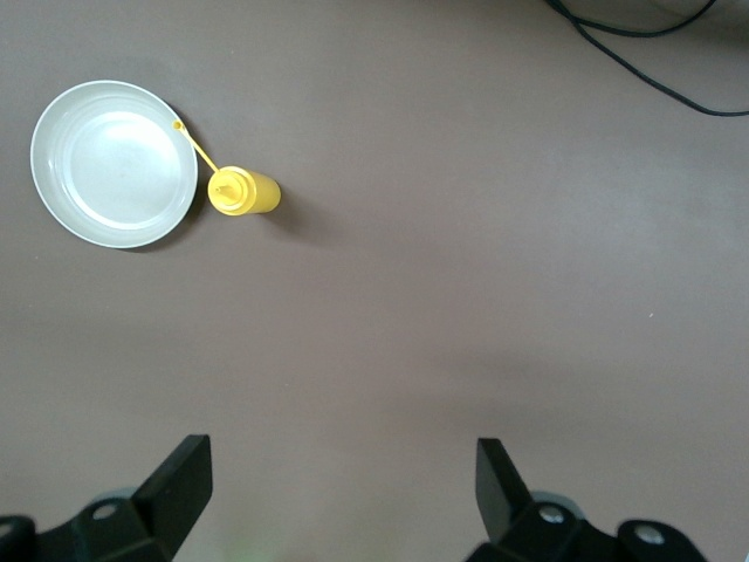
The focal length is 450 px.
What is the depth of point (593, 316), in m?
0.619
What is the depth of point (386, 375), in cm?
62.1
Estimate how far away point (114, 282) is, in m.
0.592
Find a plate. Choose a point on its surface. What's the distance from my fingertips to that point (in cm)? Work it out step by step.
Where the fingertips would meet: pixel (347, 447), depth ≈ 16.4 cm
Plate: pixel (112, 166), depth ≈ 56.4 cm
Ahead = object depth - fingertip depth = 56.4 - 16.4 = 40.0 cm
Right of the fingertips ≈ -32.1 cm
Down from the fingertips ≈ -20.5 cm
Total distance = sqrt(ahead^2 + right^2 + down^2) = sqrt(40.0^2 + (-32.1)^2 + (-20.5)^2) = 55.2 cm
